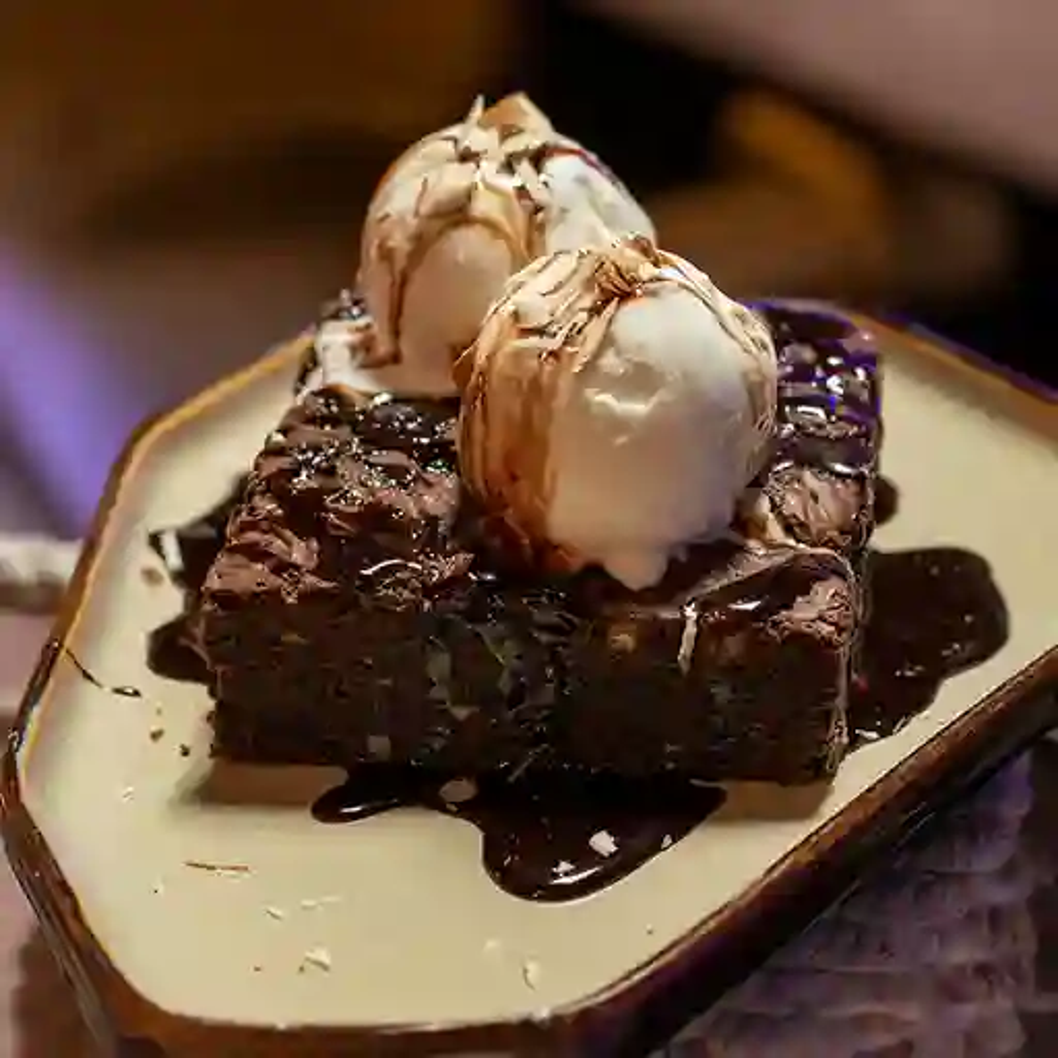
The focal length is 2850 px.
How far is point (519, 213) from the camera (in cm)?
47.8
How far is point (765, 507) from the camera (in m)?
0.450
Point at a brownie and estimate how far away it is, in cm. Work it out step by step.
Pixel: (519, 647)
Edge pixels: (197, 623), (860, 579)
Apparent span = sqrt((860 - 197)^2 + (623 - 579)^2) = 664 px
True span: about 10.3 cm
Distance from the camera = focal length * true span / apparent span = 2850 * 10.3 / 664 = 44.2 cm
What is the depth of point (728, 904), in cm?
41.5
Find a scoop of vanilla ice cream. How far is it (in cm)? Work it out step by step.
Pixel: (614, 408)
Edge pixels: (581, 565), (647, 242)
Apparent span = sqrt((647 - 581)^2 + (565 - 242)^2) = 330 px
True span: about 5.0 cm
Distance from the camera = focal length * true span / apparent span = 2850 * 5.0 / 330 = 43.2 cm
